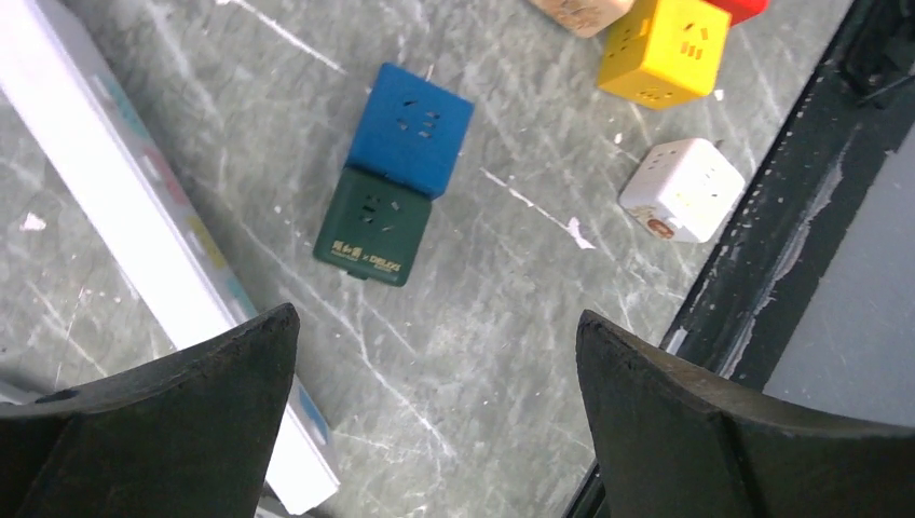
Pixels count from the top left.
To be in line with the dark green plastic cube socket at column 376, row 218, the fingertips should slide 0.04 metres left.
The side-to-side move that centers the gripper on the yellow socket cube at column 665, row 42 is 0.14 metres right.
Along where the gripper points, the separation between its tips and the yellow socket cube at column 665, row 42 is 0.23 metres.
The side-to-side move that centers the gripper on the white plug at column 684, row 189 is 0.16 metres right.
For the fingers to line up with the white power strip at column 58, row 83, the hand should shift 0.17 metres left.
The remaining forward travel before the fingers are even with the white power strip at column 58, row 83 is 0.11 metres.
